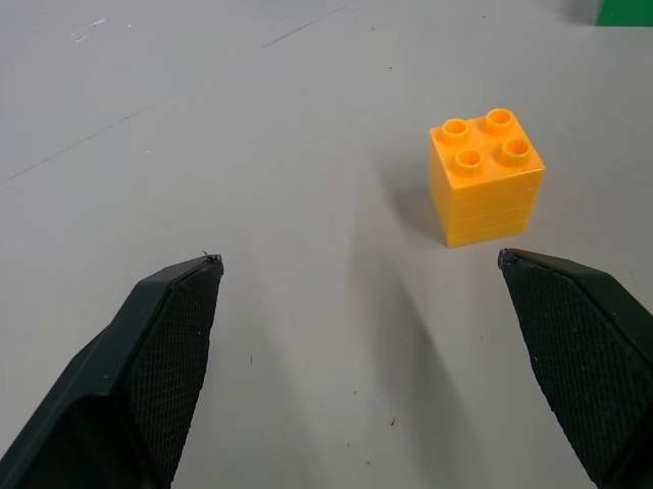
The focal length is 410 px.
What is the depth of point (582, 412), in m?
0.070
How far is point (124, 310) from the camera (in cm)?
6.8
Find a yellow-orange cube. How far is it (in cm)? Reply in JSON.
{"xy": [486, 174], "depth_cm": 13.0}
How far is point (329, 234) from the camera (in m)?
0.166
